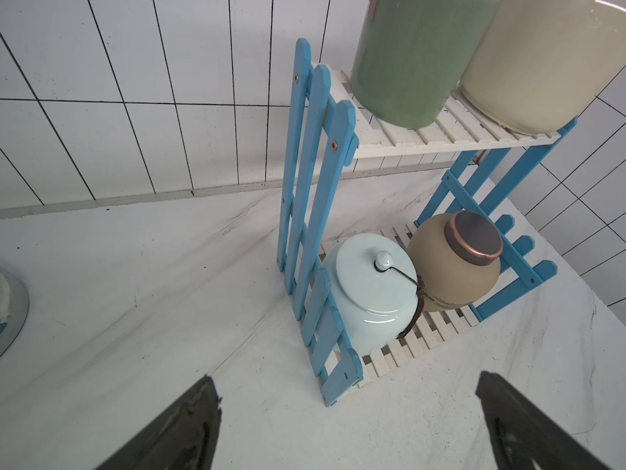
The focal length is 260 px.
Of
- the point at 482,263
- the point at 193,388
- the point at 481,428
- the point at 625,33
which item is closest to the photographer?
the point at 193,388

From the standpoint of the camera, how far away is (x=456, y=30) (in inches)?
5.73

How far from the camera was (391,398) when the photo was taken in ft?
1.11

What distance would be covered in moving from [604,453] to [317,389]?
442 millimetres

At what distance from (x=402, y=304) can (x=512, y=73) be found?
0.21 m

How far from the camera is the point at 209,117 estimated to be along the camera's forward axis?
0.41 metres

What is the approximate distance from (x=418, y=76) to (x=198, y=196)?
0.41m

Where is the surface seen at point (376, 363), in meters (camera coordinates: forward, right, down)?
(0.350, 0.088, 0.164)

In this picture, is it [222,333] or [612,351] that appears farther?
[612,351]

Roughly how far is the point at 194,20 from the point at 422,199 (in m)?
0.50

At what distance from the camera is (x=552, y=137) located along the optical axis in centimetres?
24.9

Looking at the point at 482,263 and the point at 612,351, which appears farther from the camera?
the point at 612,351

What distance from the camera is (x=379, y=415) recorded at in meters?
0.33

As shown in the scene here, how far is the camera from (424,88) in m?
0.17

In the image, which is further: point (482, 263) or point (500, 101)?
point (482, 263)

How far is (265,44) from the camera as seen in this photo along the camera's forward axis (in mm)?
367

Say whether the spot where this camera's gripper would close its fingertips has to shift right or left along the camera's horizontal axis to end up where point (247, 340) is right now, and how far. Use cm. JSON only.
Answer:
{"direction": "left", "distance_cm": 9.3}

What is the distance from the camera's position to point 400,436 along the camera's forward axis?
316 mm

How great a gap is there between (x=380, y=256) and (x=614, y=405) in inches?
20.07

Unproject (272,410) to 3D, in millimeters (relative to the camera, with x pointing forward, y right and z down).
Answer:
(311, -45, 191)

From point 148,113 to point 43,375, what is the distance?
0.991ft

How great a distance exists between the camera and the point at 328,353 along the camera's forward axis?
26.6 centimetres

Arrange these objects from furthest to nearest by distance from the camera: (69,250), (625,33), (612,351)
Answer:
1. (612,351)
2. (69,250)
3. (625,33)

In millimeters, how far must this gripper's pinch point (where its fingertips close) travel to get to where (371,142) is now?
138

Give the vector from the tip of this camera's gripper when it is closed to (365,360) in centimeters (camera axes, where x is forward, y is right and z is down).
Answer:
(26.2, 6.3, 11.2)

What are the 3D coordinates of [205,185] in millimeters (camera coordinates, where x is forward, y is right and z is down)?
(495, -186, -82)

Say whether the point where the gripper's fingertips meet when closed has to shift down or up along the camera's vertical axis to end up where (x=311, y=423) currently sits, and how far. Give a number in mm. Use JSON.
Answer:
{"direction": "down", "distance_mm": 156}
